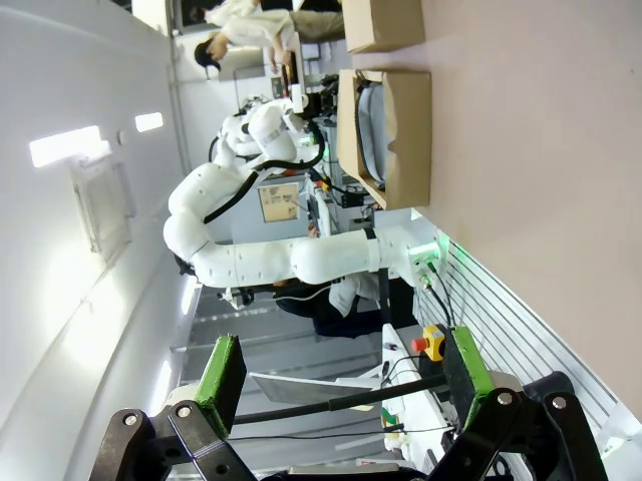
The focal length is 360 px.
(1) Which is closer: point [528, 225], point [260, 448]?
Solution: point [528, 225]
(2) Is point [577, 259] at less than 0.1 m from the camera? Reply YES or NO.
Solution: NO
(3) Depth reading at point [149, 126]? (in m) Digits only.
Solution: 3.96
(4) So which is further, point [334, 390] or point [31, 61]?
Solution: point [31, 61]
